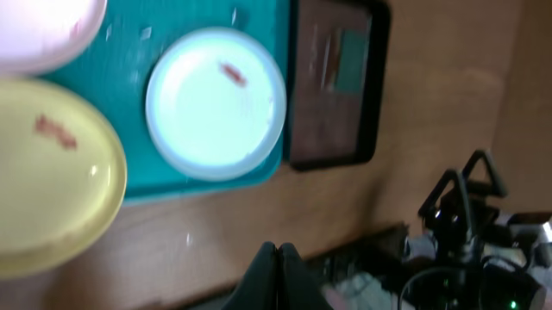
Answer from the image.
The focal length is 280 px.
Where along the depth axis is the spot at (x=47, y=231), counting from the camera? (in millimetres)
290 mm, roughly.
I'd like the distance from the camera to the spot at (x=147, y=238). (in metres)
The spot at (x=147, y=238) sits about 0.364 m away.
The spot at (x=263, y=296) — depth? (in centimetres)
About 6.2 cm.
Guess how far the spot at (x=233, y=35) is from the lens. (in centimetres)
35.8 cm, roughly.
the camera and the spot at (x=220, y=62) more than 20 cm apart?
yep
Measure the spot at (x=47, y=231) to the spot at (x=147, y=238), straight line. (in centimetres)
Around 10.7 cm.
